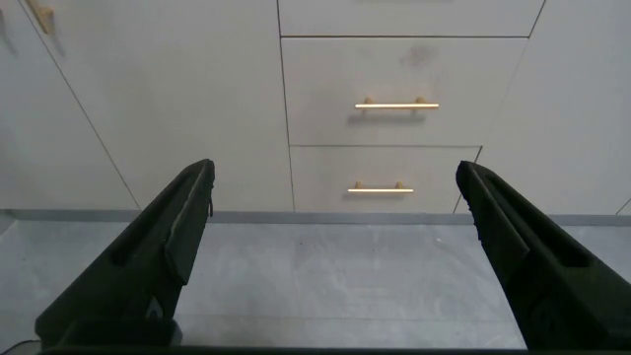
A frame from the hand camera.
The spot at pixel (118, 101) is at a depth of 63.0 cm.
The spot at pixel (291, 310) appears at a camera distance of 71.1 cm.
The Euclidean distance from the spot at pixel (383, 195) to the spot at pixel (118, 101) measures 62.5 cm.
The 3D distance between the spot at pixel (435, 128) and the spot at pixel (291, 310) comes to 49.8 cm.
